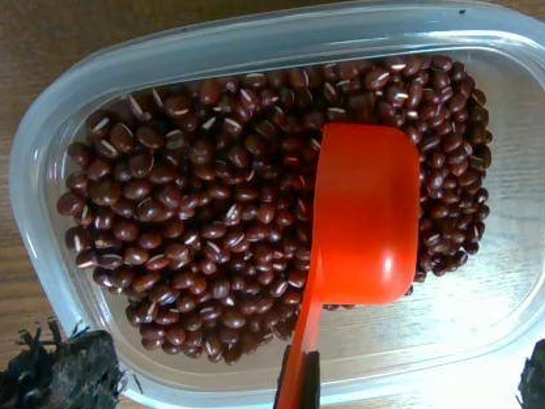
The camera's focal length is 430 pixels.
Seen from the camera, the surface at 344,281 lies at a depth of 12.1 cm.
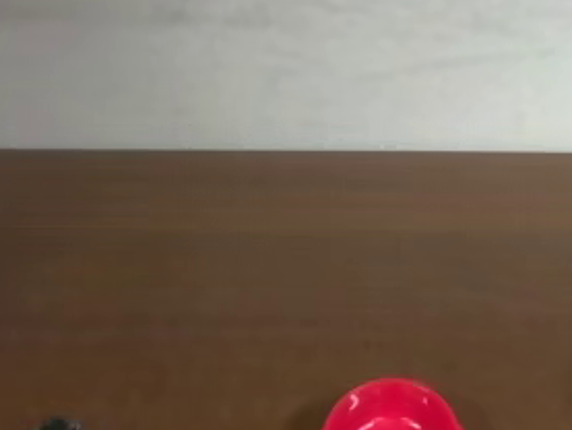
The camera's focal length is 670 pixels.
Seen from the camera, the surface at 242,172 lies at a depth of 60.2 cm.
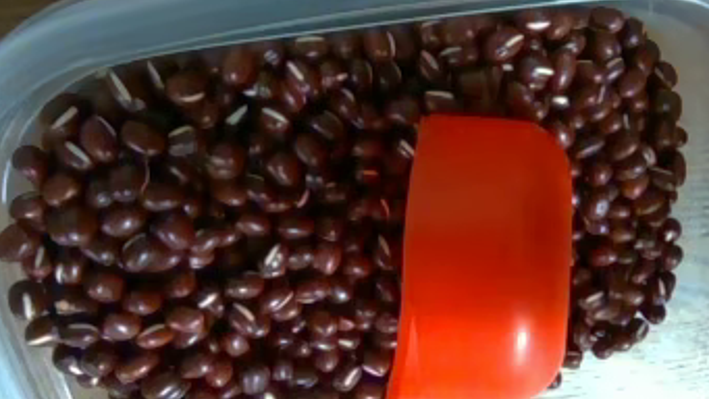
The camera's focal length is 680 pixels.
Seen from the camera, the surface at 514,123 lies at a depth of 13.0 cm.
